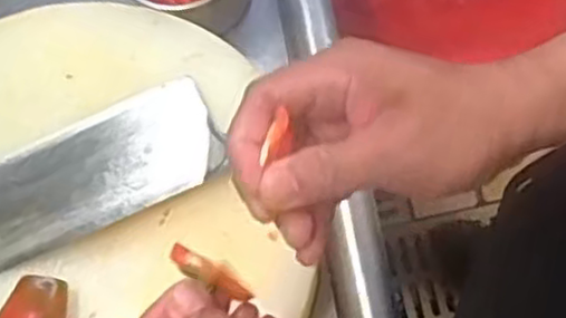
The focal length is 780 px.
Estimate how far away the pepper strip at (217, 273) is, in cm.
37.6
